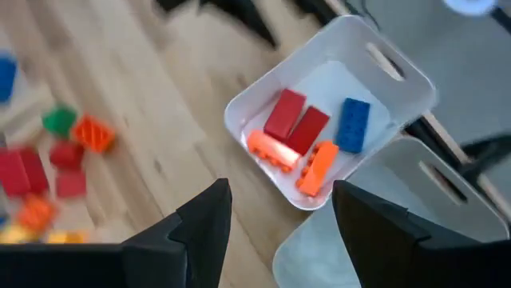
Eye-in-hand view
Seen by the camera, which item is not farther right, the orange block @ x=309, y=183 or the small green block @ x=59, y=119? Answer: The small green block
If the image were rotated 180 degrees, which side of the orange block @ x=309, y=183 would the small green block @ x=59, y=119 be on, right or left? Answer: Right
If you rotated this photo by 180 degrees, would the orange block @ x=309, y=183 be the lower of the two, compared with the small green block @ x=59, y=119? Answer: No
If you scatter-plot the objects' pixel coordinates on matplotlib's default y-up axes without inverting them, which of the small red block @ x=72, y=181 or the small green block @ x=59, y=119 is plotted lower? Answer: The small green block
